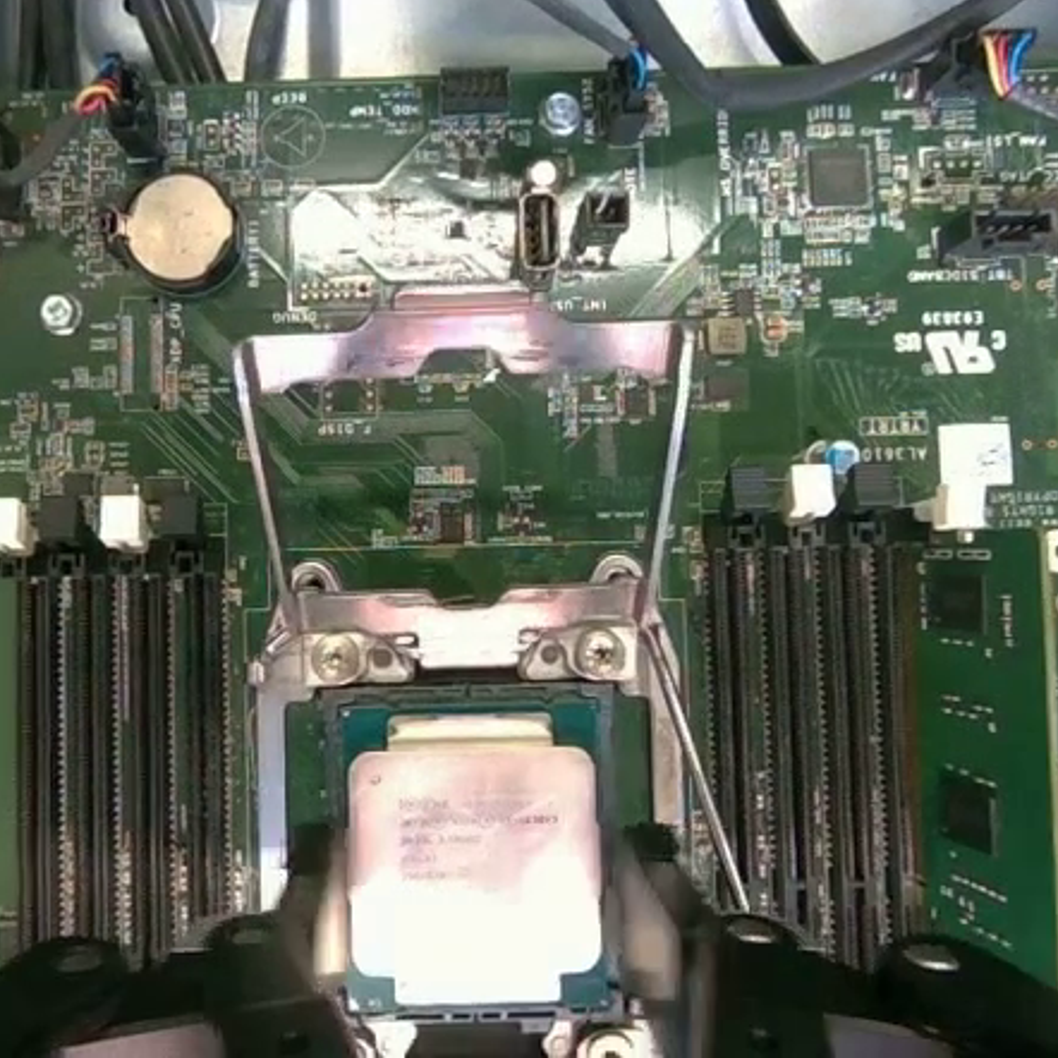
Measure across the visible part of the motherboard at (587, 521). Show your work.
Physical size ~ 16.9 cm
Edge pixels: (576, 1013), (599, 68)
Size in the image = sqrt((599 - 576)**2 + (1013 - 68)**2) = 945 px
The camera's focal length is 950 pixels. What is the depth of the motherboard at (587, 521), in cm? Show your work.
Depth = focal length * physical size / size in the image = 950 * 16.9 / 945 = 17.0 cm
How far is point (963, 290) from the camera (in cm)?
17.5
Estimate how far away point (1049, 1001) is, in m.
0.094
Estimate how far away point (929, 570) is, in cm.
15.9
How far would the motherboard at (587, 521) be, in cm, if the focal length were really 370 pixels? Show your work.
Depth = focal length * physical size / size in the image = 370 * 16.9 / 945 = 6.6 cm
